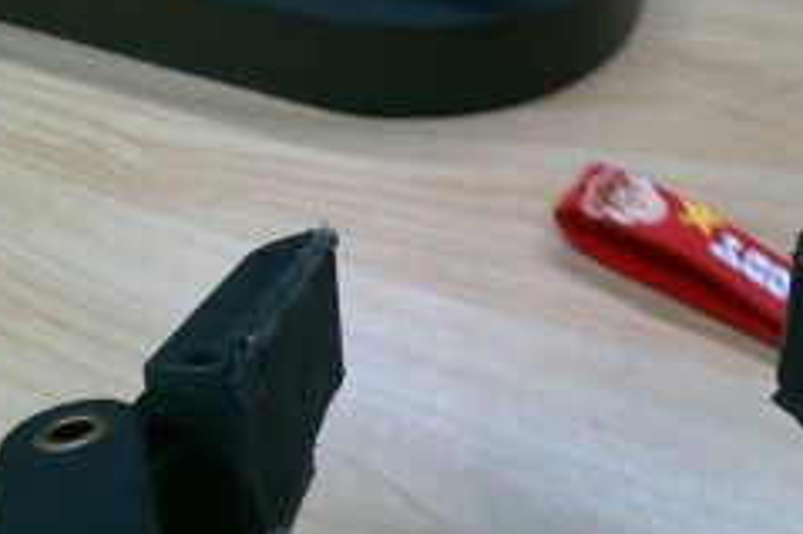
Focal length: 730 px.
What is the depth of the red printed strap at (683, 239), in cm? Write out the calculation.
True size ≈ 2.1 cm
Edge pixels: (659, 291), (701, 203)
Size in the image = √((701 - 659)² + (291 - 203)²) = 98 px
Depth = focal length × true size / size in the image = 730 × 2.1 / 98 = 15.6 cm
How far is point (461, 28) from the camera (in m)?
0.18
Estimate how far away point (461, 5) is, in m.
0.23
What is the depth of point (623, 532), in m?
0.13
